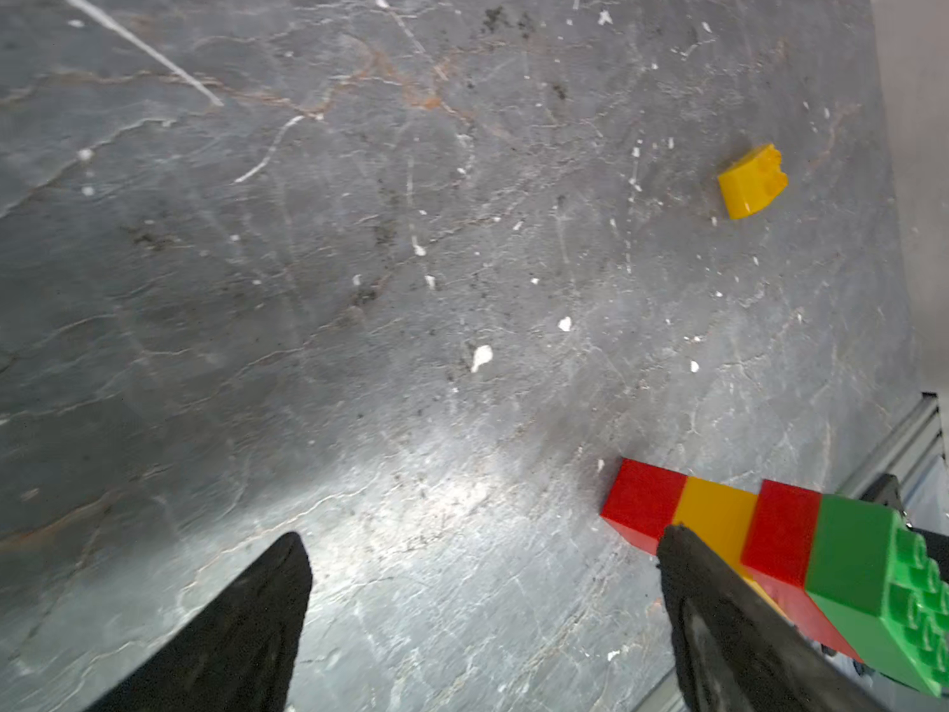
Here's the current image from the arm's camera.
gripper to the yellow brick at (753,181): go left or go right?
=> right
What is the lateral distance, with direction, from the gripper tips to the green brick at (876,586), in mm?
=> 113 mm to the right
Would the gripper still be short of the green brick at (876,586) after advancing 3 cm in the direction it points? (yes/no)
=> no
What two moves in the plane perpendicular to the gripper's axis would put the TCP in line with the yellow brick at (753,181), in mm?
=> 181 mm to the right, then 36 mm up
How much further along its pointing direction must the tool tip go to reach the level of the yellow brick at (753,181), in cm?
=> ~23.5 cm
